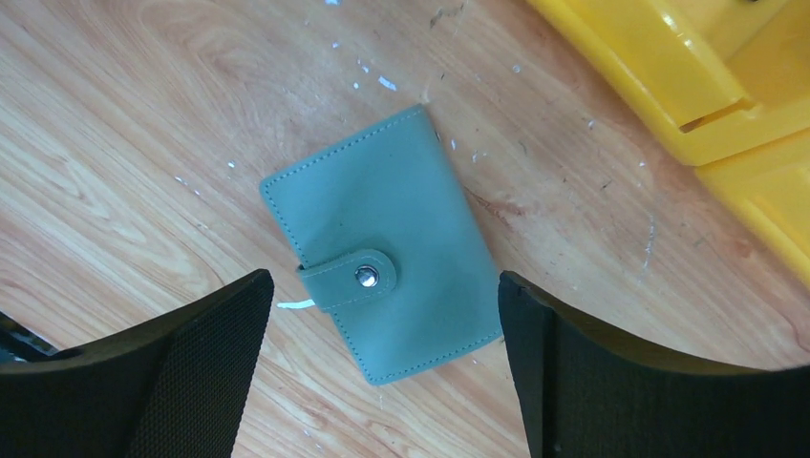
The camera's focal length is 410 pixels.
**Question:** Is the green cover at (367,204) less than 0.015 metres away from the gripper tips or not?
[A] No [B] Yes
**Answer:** A

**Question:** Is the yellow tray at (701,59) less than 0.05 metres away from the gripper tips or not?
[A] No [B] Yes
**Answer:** A

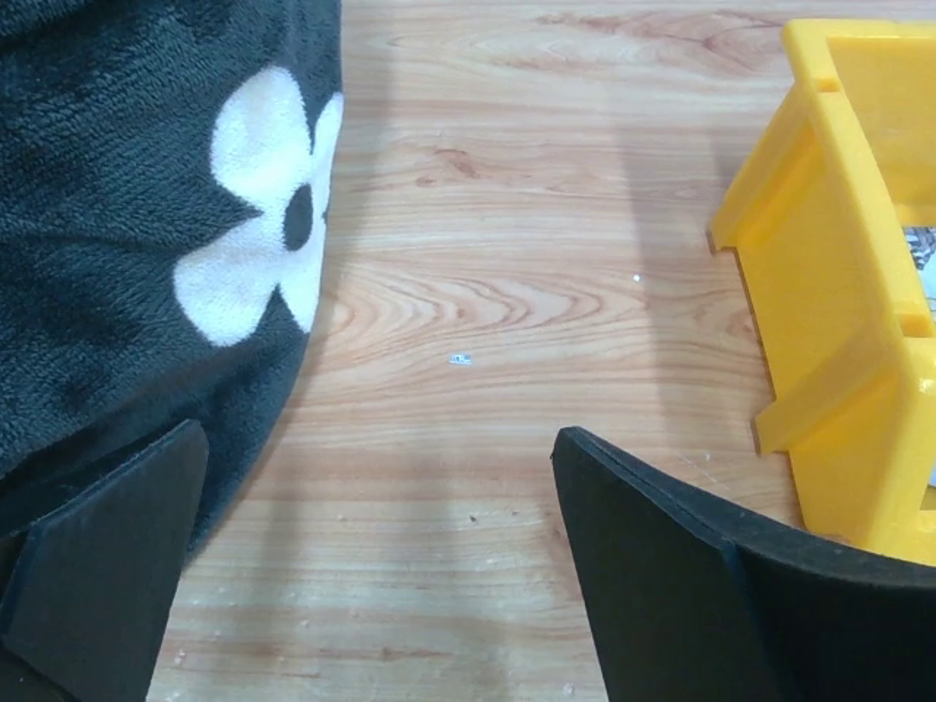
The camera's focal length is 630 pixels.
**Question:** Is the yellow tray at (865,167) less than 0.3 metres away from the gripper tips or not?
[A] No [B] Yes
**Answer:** B

